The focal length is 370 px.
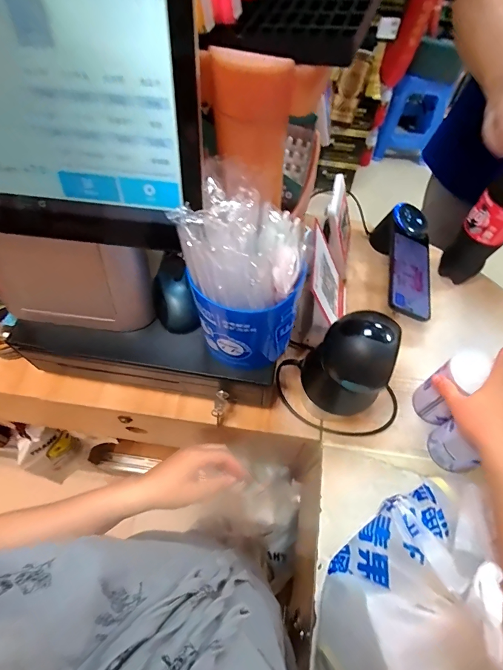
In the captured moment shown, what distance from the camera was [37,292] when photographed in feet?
1.534

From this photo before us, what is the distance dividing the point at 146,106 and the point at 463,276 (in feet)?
1.947

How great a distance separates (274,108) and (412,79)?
7.512 feet

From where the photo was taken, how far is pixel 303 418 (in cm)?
53.1

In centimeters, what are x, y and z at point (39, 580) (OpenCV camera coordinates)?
(-13.5, 15.7, 23.1)

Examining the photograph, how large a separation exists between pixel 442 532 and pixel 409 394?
21.5 cm

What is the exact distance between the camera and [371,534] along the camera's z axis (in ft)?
1.207

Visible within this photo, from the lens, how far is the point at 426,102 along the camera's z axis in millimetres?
2130

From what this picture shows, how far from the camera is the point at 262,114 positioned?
0.270 metres

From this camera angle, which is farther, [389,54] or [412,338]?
[389,54]

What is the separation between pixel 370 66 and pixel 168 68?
1733 millimetres

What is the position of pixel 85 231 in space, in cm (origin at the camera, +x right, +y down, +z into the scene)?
(-15.7, -9.8, 35.3)

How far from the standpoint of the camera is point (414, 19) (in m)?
1.586

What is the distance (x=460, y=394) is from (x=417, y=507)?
0.138 meters

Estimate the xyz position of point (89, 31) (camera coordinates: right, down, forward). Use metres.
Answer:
(-0.106, -0.199, 0.251)

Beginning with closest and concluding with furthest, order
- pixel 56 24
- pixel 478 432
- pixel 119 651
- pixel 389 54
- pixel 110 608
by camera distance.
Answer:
pixel 119 651
pixel 110 608
pixel 56 24
pixel 478 432
pixel 389 54

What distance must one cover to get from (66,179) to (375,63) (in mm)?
1757

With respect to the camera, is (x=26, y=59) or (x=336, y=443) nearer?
(x=26, y=59)

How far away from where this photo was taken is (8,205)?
33.6 cm

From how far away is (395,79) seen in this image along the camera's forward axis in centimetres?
179.5

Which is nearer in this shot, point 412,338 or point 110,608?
point 110,608

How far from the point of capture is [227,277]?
316 millimetres

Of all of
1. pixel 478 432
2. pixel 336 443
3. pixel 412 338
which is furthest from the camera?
pixel 412 338
